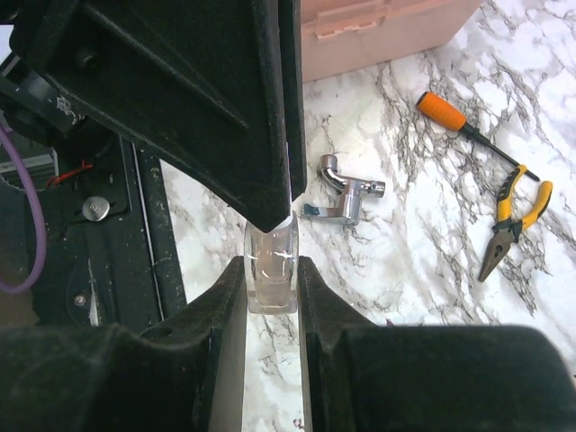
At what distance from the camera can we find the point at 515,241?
0.420 meters

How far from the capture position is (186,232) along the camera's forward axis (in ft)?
1.319

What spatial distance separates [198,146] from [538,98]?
22.01 inches

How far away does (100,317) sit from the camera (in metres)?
0.369

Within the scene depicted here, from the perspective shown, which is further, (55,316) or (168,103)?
(55,316)

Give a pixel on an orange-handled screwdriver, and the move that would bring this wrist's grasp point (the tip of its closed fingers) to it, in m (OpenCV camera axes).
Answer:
[445, 114], offset (0.204, -0.151, 0.298)

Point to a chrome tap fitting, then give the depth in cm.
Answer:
[346, 193], 40.5 cm

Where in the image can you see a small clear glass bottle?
(271, 280)

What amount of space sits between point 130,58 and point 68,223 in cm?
36.2

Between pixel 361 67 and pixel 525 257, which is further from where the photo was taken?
pixel 361 67

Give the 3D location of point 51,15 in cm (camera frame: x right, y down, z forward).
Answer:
(-5.5, -4.6, 8.0)

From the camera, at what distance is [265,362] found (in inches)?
14.57

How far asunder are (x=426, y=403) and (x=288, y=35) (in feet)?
0.359

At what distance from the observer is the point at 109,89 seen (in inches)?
3.90

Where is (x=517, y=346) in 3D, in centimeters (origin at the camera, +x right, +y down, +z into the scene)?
(2.1, 1.2, 3.3)

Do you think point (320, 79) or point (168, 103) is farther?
point (320, 79)

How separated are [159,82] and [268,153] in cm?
3.6

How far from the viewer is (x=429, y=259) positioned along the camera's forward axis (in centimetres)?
41.4

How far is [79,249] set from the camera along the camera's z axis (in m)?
0.385

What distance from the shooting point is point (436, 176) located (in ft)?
1.460
